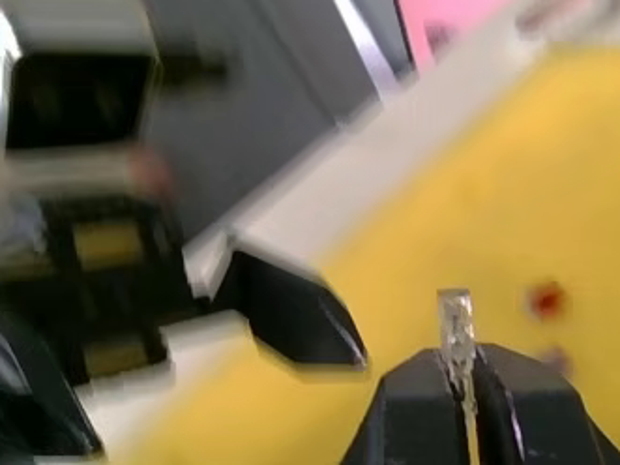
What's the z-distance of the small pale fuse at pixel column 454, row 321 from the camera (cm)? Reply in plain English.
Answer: Approximately 9.5 centimetres.
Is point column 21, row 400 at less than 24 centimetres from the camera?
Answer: Yes
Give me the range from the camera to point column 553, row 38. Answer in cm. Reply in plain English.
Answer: Roughly 71.0 centimetres from the viewpoint.
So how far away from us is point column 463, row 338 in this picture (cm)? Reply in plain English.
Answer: Depth: 9.1 centimetres.
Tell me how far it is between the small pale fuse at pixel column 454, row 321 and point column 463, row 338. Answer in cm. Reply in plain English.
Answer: 0.4 centimetres
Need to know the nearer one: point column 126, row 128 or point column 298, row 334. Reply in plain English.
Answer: That would be point column 298, row 334.
